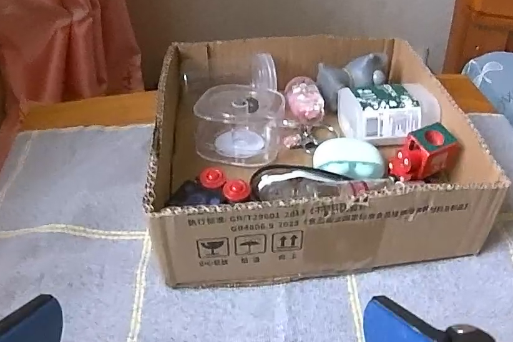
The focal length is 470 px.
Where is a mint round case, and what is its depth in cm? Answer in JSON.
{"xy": [347, 158], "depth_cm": 36.4}
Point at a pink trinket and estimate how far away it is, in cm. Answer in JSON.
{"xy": [304, 98], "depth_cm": 43.7}
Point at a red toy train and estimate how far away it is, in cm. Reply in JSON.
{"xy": [425, 151], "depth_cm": 32.7}
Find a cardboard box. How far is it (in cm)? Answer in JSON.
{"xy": [331, 239], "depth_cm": 30.1}
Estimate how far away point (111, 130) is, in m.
0.47
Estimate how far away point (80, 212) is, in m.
0.39
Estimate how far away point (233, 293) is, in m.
0.33
